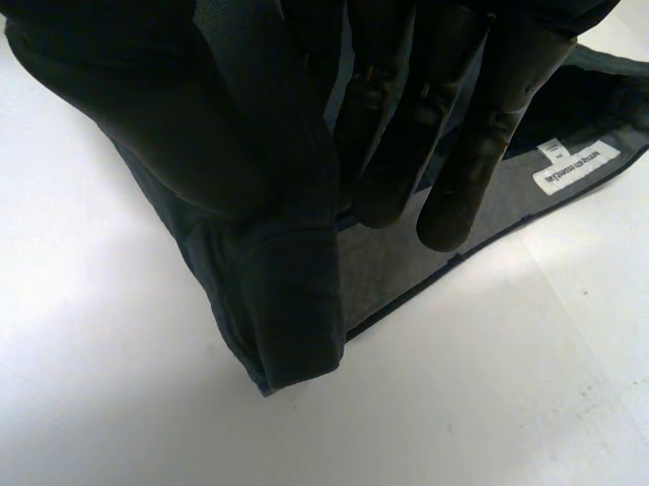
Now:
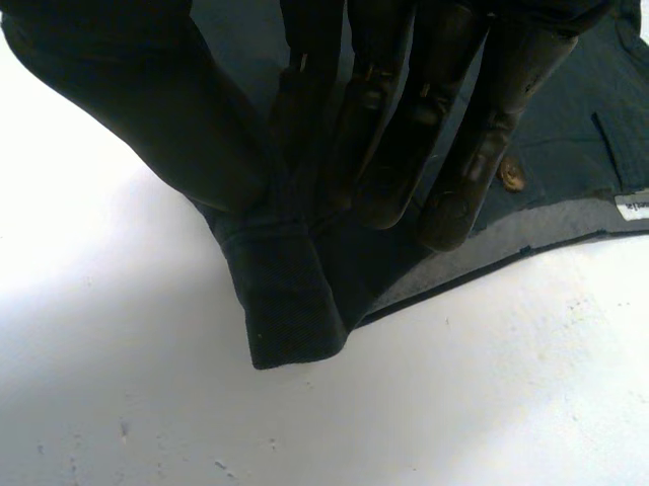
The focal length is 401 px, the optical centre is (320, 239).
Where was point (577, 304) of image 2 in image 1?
[588, 388]
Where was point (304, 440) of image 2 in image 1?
out of view
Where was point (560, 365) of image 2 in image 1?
[576, 464]
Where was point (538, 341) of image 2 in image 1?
[550, 437]
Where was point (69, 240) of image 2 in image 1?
[41, 368]
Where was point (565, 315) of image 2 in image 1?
[576, 402]
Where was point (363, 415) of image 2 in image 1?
out of view
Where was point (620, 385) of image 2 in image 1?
out of view
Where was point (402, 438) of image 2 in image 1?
out of view
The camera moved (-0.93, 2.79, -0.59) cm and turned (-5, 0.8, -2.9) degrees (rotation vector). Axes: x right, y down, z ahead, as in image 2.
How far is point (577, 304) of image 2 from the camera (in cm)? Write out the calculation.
Match in image 1: (588, 388)
Lens distortion: small
Without the rotation = (588, 388) rotated by (5, -0.8, 2.9) degrees = (566, 361)
Parallax in y = 361 − 304 = 57 px
Pixels from centre = 361 − 239 = 122 px
Depth = (focal length × move down − pixels from centre × move ahead) ÷ parallax = (401 × 2.79 − 122 × (-0.59)) ÷ 57 = (1118.79 − (-71.98)) ÷ 57 = 1190.77 ÷ 57 = 20.9 cm
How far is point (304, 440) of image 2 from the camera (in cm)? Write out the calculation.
Match in image 1: out of view, so can't triangulate
Estimated depth ≈ 14.0 cm
